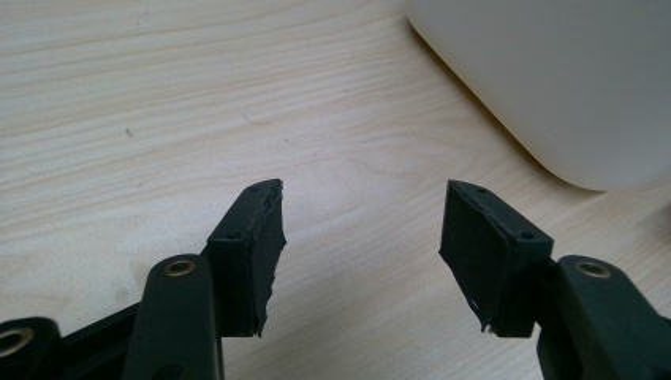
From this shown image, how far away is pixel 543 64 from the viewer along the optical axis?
141mm

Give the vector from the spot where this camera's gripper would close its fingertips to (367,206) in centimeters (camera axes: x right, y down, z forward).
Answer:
(0.5, 0.0, 3.6)

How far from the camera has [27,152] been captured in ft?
0.468

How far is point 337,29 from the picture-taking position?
0.209 meters

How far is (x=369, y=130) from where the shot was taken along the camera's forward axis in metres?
0.171

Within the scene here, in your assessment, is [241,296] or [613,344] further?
[241,296]

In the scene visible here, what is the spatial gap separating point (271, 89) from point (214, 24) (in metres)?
0.061

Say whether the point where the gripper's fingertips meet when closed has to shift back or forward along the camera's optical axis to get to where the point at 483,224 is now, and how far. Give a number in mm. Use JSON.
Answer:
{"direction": "back", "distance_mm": 33}

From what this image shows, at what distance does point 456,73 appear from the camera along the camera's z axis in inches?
7.40

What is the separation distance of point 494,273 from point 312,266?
0.238ft

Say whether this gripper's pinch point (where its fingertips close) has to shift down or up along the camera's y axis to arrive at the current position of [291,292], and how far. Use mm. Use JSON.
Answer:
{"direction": "down", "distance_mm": 30}

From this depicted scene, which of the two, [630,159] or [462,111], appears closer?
[630,159]

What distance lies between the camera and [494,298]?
77mm

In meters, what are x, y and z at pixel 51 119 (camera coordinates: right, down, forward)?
(-0.127, -0.032, 0.152)

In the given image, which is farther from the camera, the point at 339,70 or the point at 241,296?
the point at 339,70

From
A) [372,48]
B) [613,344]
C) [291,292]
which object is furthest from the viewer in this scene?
[372,48]

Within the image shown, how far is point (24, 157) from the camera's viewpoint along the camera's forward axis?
14.1cm

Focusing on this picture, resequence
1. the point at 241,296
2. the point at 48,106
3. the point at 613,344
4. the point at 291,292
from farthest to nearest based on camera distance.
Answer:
the point at 48,106, the point at 291,292, the point at 241,296, the point at 613,344

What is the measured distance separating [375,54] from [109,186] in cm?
15.2

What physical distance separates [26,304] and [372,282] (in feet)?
0.393

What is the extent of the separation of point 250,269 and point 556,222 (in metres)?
0.147

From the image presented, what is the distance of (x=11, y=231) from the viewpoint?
0.126m

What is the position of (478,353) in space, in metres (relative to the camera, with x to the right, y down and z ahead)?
(0.052, 0.059, 0.124)

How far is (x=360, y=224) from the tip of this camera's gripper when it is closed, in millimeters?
32

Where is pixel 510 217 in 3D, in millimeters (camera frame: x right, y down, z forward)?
(40, 6, 79)

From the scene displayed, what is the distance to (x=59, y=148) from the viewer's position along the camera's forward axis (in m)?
0.146

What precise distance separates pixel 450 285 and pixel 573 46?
0.335 ft
